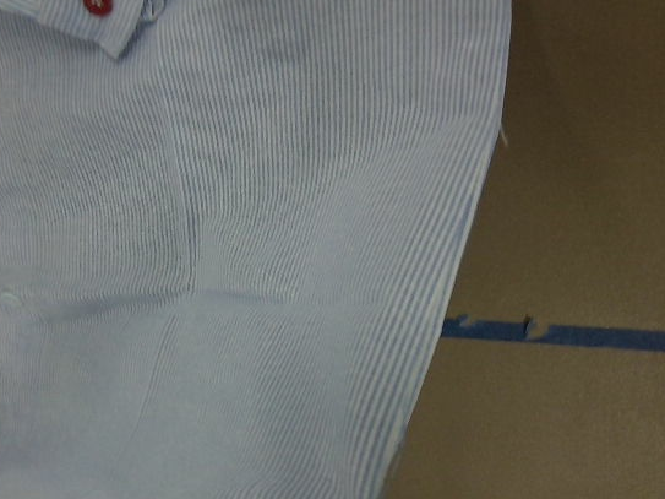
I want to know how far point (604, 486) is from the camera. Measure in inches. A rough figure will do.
11 in

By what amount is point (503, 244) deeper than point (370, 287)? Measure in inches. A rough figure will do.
3 in

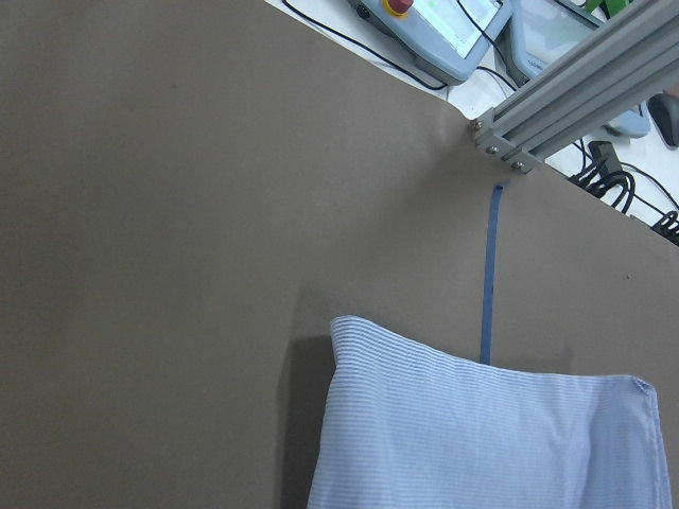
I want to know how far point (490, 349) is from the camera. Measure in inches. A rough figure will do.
15 in

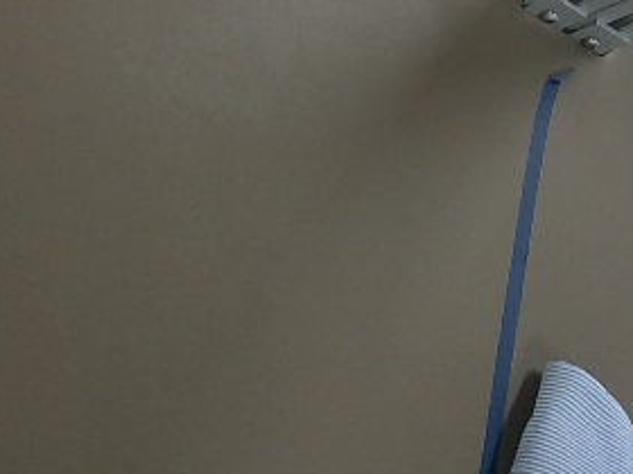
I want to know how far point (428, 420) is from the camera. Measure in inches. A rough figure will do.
19 in

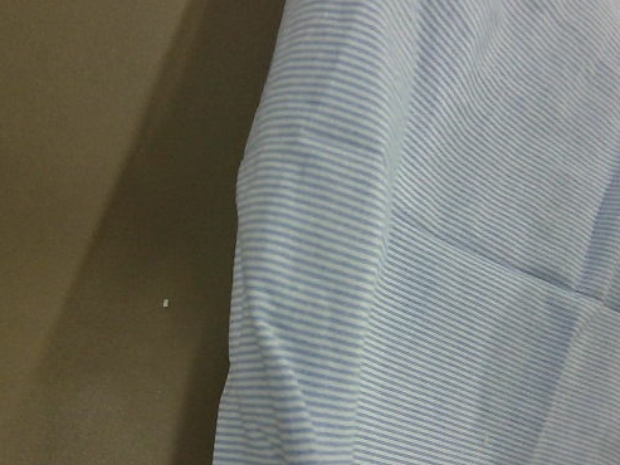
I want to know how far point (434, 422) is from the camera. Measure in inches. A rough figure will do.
10 in

